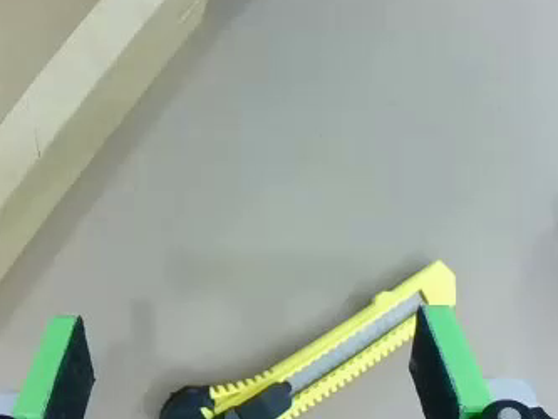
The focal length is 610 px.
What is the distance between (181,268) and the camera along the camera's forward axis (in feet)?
0.86

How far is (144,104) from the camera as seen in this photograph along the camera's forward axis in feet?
0.86

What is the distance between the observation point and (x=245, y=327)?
0.870 ft

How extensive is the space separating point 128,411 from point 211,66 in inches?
6.26

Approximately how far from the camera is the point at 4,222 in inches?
7.14

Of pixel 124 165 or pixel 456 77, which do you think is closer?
pixel 124 165

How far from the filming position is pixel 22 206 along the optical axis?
0.630 feet

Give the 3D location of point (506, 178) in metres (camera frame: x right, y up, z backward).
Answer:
(0.117, 0.014, -0.297)

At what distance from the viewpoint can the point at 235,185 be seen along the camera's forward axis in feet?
0.88

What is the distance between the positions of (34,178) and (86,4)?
0.12m

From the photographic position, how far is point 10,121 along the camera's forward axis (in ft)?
0.54

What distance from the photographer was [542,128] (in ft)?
1.00

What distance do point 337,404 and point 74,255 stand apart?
0.14 metres

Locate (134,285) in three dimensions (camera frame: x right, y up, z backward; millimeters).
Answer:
(-62, -33, -256)

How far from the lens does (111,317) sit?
25.3 cm

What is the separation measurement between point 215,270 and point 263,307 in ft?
0.09

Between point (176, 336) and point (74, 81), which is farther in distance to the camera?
point (176, 336)

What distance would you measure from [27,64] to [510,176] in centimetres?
24.1

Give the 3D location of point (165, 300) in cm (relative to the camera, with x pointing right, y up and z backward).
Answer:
(-4.9, -4.0, -25.9)

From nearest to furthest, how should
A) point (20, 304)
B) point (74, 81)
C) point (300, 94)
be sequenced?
1. point (74, 81)
2. point (20, 304)
3. point (300, 94)

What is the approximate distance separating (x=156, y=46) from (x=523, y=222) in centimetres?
20.2

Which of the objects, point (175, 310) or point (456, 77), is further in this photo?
point (456, 77)

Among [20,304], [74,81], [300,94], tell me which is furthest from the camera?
[300,94]
